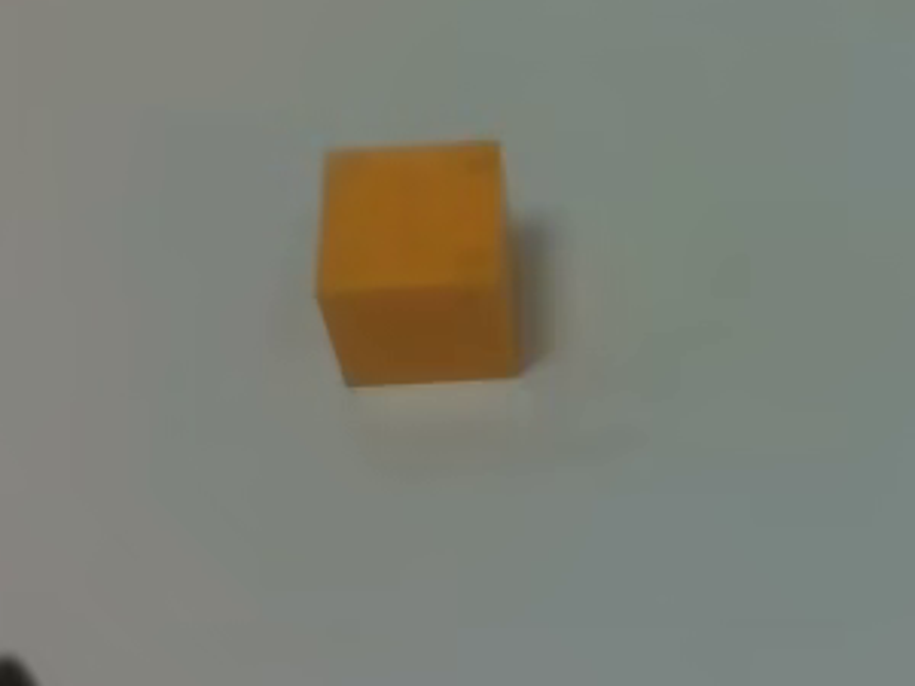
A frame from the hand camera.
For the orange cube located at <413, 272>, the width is 1.6 inches.
